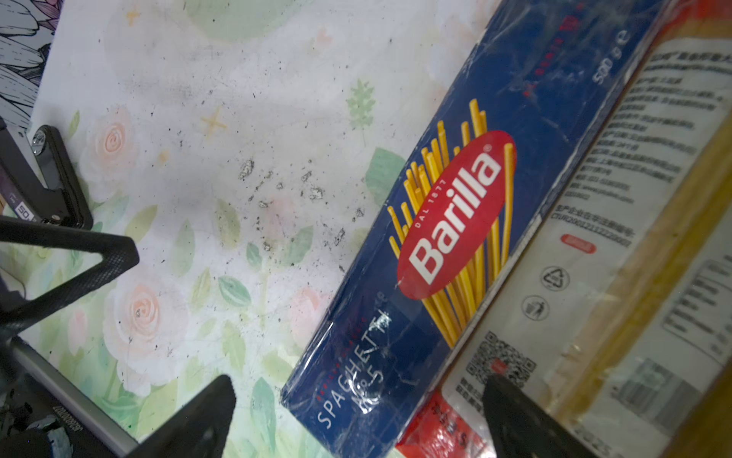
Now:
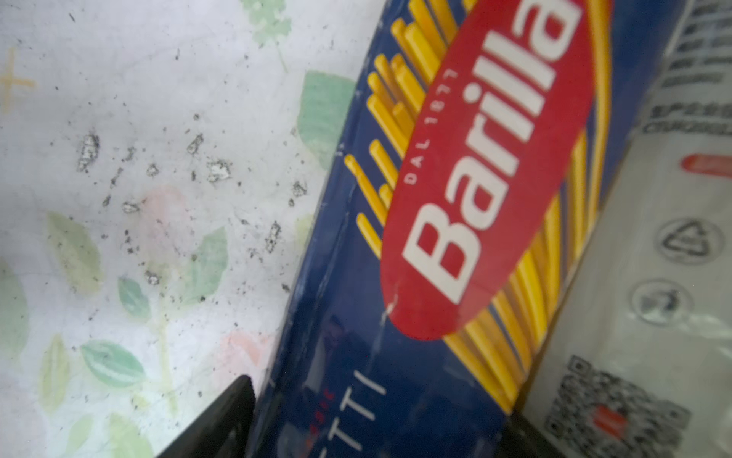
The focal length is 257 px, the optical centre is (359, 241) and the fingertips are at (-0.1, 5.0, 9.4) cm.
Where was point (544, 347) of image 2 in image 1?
[477, 326]
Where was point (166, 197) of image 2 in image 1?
[284, 202]
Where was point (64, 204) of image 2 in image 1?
[227, 195]
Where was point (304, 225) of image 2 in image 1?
[358, 234]
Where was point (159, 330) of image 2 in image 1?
[264, 277]
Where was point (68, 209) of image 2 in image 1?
[228, 199]
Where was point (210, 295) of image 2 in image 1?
[297, 263]
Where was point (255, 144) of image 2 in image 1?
[339, 182]
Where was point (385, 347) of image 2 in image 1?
[394, 299]
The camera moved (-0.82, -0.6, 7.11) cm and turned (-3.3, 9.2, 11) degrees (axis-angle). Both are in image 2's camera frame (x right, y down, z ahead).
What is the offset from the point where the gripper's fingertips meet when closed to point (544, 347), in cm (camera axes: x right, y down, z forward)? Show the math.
Same point in image 1: (477, 326)
Lens distortion: small
Without the rotation = (477, 326) rotated by (3.3, -9.2, -11) degrees = (440, 287)
Disparity in x = 440 - 544 = -104 px
Pixels from centre = 440 - 359 = 81 px
Depth = (focal length * move right - pixels from centre * move ahead) / disparity = (257 * (-0.82) - 81 * 7.11) / (-104) = (-210.74 - 575.91) / (-104) = -786.65 / (-104) = 7.6 cm
Right of the camera: about 5.5 cm
Down from the camera: about 2.9 cm
Offset = (right, down, depth) - fingertips = (5.5, 2.9, 7.6) - (-0.1, 5.0, 9.4) = (5.6, -2.1, -1.8) cm
If I closed now, would that point be between the fingertips? no
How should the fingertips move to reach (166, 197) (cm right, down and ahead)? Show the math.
Same point in image 1: (284, 202)
Lens distortion: small
Without the rotation = (284, 202) rotated by (3.3, -9.2, -11) degrees = (228, 204)
Disparity in x = 228 - 166 = 62 px
Pixels from centre = 228 - 359 = -131 px
Depth = (focal length * move right - pixels from centre * move ahead) / disparity = (257 * (-0.82) - (-131) * 7.11) / 62 = (-210.74 - (-931.41)) / 62 = 720.67 / 62 = 11.6 cm
Right of the camera = (x - centre x) * depth / focal length = (166 - 359) * 11.6 / 257 = -8.7 cm
Down from the camera = (y - centre y) * depth / focal length = (197 - 241) * 11.6 / 257 = -2.0 cm
Offset = (right, down, depth) - fingertips = (-8.7, -2.0, 11.6) - (-0.1, 5.0, 9.4) = (-8.6, -7.0, 2.2) cm
If I closed now, would that point be between the fingertips? no
